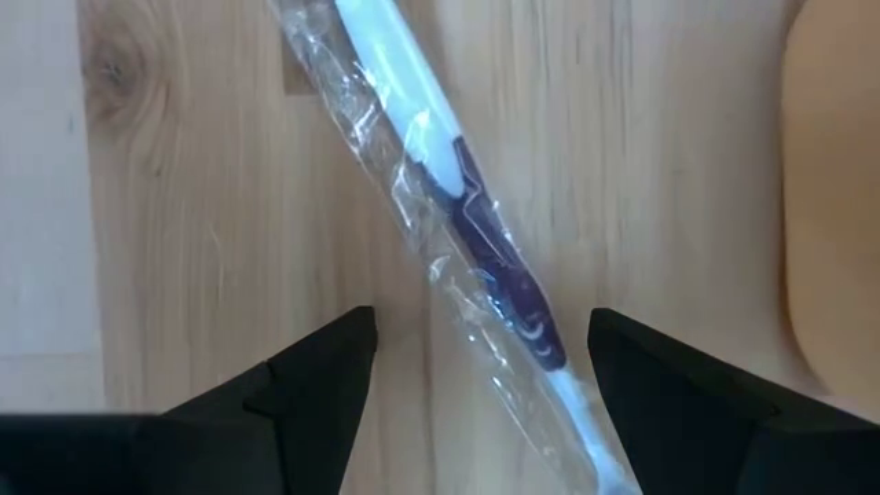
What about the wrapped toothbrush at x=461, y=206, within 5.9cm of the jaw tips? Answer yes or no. yes
